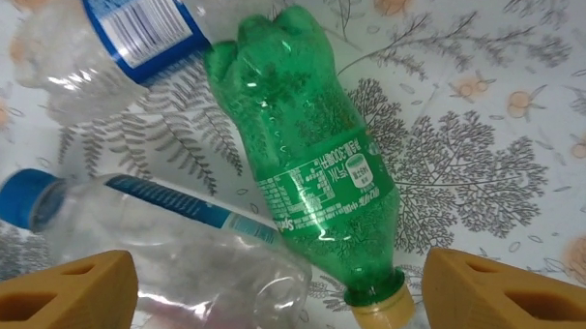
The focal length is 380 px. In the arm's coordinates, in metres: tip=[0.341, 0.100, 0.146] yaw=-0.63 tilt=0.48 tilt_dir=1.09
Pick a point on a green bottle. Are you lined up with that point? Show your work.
Green bottle: pixel (318, 168)
Going straight down, the gripper lands at: (292, 210)
Error right in the picture: about 0.011 m
Error up in the picture: about 0.018 m
Picture right, in the arm's axes = (cos(yaw), sin(yaw)) = (cos(-0.63), sin(-0.63)) = (0.808, -0.589)
Picture up, in the arm's axes = (-sin(yaw), cos(yaw)) = (0.589, 0.808)
Move = error right * picture right + error up * picture up = 0.011 * (0.808, -0.589) + 0.018 * (0.589, 0.808) = (0.019, 0.008) m
New position = tip + move = (0.341, 0.100) + (0.019, 0.008) = (0.360, 0.108) m
Length of the move = sqrt(0.019^2 + 0.008^2) = 0.021 m
Lined up (within 0.02 m)? 0.021 >= 0.02, so no
